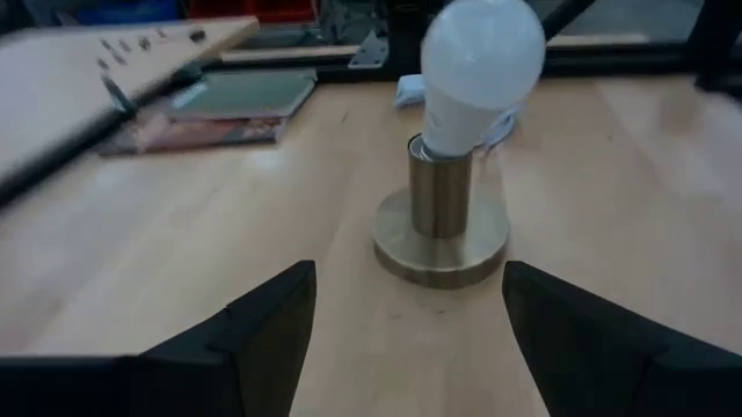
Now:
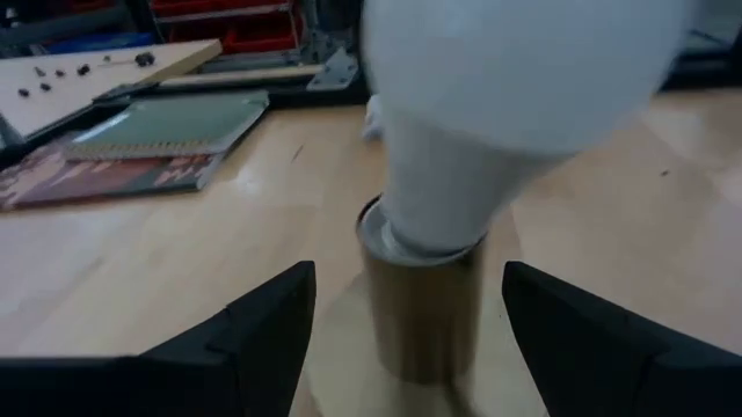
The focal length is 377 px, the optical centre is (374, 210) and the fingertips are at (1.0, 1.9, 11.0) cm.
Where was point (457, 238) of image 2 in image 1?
[456, 155]
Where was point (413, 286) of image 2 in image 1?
[435, 174]
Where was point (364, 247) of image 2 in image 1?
[411, 156]
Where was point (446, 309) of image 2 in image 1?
[450, 193]
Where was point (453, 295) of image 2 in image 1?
[454, 186]
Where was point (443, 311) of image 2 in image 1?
[449, 194]
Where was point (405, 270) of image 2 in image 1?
[432, 165]
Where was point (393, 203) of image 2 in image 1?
[428, 134]
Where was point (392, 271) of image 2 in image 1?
[425, 166]
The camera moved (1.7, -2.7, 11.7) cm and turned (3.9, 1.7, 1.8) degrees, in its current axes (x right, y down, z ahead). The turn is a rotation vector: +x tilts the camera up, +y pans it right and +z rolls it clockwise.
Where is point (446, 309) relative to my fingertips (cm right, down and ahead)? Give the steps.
In image 1: (450, 193)
Lens distortion: small
Without the rotation = (450, 193) rotated by (-3.9, -1.7, -1.8) degrees = (438, 217)
Parallax in y = 217 − 309 = -92 px
Pixels from centre = 217 − 210 = 7 px
Depth = (focal length × move down − pixels from centre × move ahead) ÷ parallax = (377 × (-2.7) − 7 × 11.7) ÷ (-92) = (-1017.9 − 81.9) ÷ (-92) = -1099.8 ÷ (-92) = 12.0 cm
Right of the camera = (x − centre x) × depth ÷ focal length = (446 − 374) × 12.0 ÷ 377 = 2.3 cm
Down from the camera = (y − centre y) × depth ÷ focal length = (309 − 210) × 12.0 ÷ 377 = 3.2 cm
Offset = (right, down, depth) − fingertips = (2.3, 3.2, 12.0) − (1.0, 1.9, 11.0) = (1.3, 1.3, 1.0) cm
If I closed now, would that point be between the fingertips? maybe
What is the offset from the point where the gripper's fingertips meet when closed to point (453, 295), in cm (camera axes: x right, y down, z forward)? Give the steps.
In image 1: (454, 186)
Lens distortion: small
Without the rotation = (454, 186) rotated by (-3.9, -1.7, -1.8) degrees = (442, 209)
Parallax in y = 209 − 295 = -86 px
Pixels from centre = 209 − 210 = -1 px
Depth = (focal length × move down − pixels from centre × move ahead) ÷ parallax = (377 × (-2.7) − (-1) × 11.7) ÷ (-86) = (-1017.9 − (-11.7)) ÷ (-86) = -1006.2 ÷ (-86) = 11.7 cm
Right of the camera = (x − centre x) × depth ÷ focal length = (453 − 374) × 11.7 ÷ 377 = 2.5 cm
Down from the camera = (y − centre y) × depth ÷ focal length = (295 − 210) × 11.7 ÷ 377 = 2.6 cm
Offset = (right, down, depth) − fingertips = (2.5, 2.6, 11.7) − (1.0, 1.9, 11.0) = (1.5, 0.7, 0.7) cm
If I closed now, would that point be between the fingertips? yes
